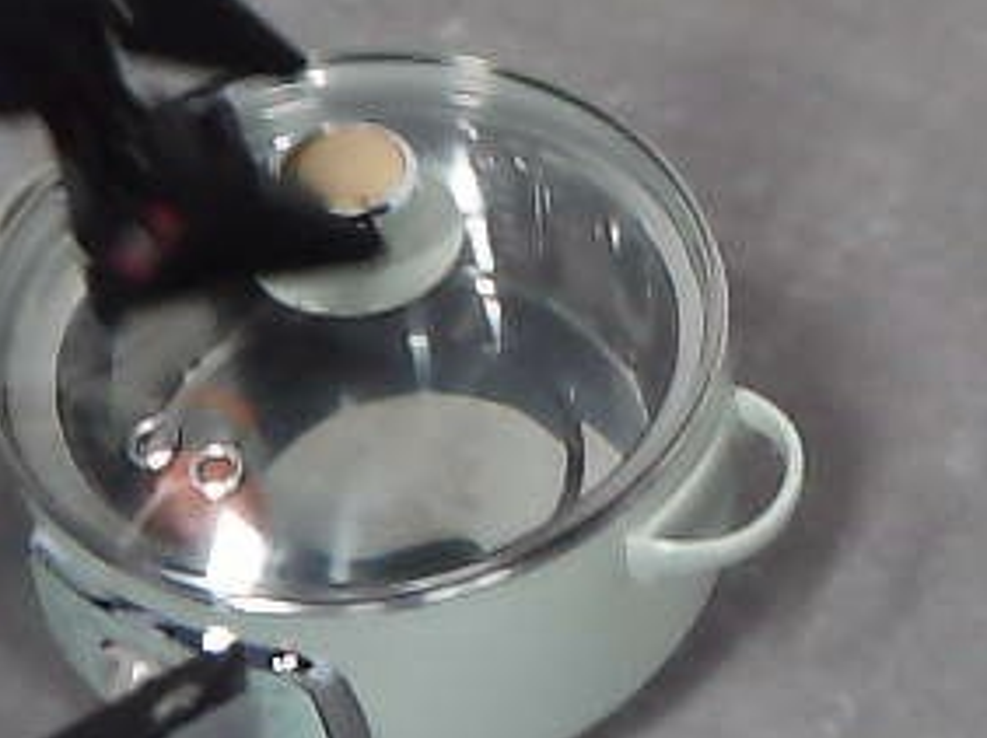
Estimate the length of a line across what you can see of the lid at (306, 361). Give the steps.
True size: about 23.5 cm
Edge pixels: (32, 499), (673, 179)
Apparent size = sqrt((673 - 32)^2 + (499 - 179)^2) = 716 px
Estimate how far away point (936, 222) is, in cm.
74.0
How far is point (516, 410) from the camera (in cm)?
62.6
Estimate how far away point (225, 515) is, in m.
0.577
